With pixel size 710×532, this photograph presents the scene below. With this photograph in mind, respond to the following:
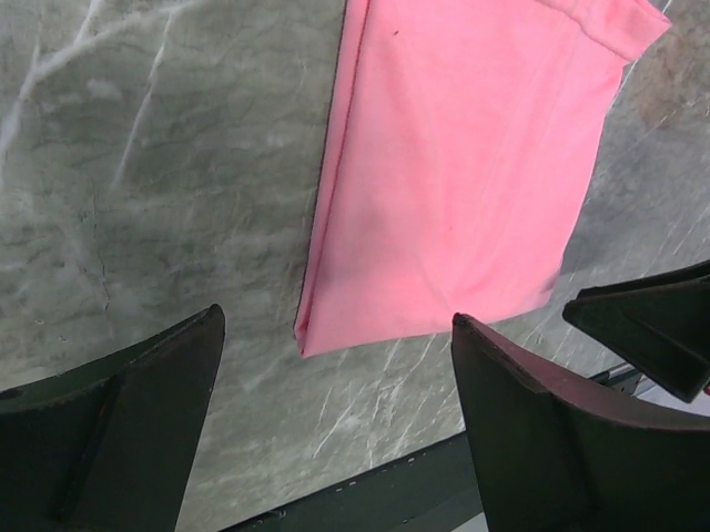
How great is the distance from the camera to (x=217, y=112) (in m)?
0.154

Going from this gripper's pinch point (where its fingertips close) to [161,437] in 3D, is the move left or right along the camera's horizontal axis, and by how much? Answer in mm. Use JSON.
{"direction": "left", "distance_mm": 40}

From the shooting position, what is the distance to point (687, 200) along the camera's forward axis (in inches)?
17.44

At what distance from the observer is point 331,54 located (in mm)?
170

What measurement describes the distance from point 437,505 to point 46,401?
0.361m

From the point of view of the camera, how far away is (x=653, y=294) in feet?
0.799

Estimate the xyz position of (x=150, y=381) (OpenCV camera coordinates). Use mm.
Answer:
(-46, 26, 98)

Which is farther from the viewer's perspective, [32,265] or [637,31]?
[637,31]

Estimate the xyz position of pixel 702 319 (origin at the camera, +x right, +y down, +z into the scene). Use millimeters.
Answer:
(188, 27, 230)

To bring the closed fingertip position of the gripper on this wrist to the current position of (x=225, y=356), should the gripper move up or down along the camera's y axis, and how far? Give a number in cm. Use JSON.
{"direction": "down", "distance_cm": 2.2}

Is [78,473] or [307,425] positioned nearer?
[78,473]

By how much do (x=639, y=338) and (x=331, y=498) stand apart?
0.212 metres

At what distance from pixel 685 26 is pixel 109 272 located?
0.407 m

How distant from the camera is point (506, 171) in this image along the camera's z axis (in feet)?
0.811

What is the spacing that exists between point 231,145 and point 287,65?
0.037m

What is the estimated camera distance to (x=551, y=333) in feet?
1.234

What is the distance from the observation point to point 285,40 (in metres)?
0.158

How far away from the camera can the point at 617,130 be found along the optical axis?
315 mm

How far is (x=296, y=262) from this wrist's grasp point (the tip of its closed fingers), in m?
0.056

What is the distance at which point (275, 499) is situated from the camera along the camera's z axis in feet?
0.820

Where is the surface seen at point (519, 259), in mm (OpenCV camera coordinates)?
(108, -6, 283)

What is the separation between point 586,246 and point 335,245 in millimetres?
249

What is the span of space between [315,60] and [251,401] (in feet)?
0.515

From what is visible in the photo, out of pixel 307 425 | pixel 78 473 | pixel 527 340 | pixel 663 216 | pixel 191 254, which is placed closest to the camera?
pixel 78 473

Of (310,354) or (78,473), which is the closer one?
(78,473)

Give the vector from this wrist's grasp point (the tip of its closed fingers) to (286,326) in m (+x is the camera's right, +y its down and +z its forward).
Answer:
(-0.026, 0.010, 0.058)

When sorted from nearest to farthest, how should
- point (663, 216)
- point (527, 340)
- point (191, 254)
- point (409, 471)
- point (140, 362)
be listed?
point (140, 362)
point (191, 254)
point (409, 471)
point (527, 340)
point (663, 216)
